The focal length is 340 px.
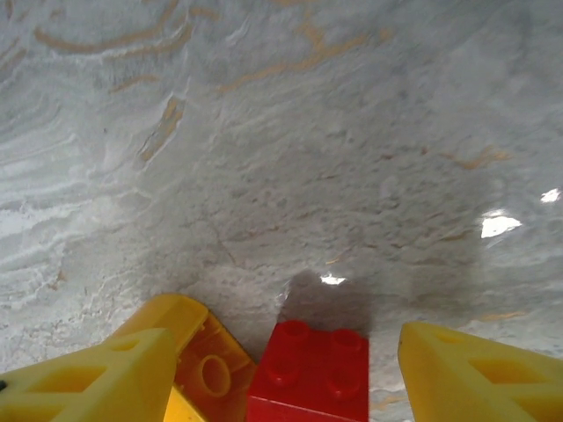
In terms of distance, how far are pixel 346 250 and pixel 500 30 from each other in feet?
0.219

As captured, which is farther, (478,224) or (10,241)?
(10,241)

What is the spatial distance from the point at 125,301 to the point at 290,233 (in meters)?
0.073

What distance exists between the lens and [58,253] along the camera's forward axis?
132mm

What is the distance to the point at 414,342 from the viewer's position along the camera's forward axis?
83 millimetres

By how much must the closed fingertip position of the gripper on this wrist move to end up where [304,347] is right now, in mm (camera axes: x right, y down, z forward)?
(6, 6, 11)

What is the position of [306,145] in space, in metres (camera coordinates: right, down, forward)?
(0.007, -0.019, 0.097)

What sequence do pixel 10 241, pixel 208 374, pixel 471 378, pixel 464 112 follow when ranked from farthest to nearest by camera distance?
pixel 10 241 → pixel 208 374 → pixel 464 112 → pixel 471 378

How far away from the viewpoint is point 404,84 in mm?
86

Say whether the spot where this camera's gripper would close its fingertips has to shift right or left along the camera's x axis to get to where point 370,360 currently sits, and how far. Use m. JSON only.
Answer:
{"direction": "right", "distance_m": 0.028}

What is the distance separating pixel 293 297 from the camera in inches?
4.45

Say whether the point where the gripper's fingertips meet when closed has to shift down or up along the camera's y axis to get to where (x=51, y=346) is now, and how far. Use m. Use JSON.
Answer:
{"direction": "down", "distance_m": 0.024}

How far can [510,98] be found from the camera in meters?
0.082

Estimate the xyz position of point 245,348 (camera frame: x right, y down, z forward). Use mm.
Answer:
(-13, 50, 124)

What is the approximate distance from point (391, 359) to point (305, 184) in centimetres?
6.4

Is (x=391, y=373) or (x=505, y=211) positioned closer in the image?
(x=505, y=211)

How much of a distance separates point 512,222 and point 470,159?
0.021 meters

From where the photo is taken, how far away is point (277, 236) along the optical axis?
4.24 inches

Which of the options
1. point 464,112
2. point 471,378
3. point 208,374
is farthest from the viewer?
point 208,374

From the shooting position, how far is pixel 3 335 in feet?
0.509

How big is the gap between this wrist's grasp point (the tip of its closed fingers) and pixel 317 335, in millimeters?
20

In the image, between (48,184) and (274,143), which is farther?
(48,184)

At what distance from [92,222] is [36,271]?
0.040 metres

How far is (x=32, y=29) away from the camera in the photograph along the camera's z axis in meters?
0.106

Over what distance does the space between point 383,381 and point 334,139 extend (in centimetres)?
8.2

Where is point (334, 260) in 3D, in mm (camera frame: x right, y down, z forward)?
(16, 15, 106)

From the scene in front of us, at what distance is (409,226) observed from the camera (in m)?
0.097
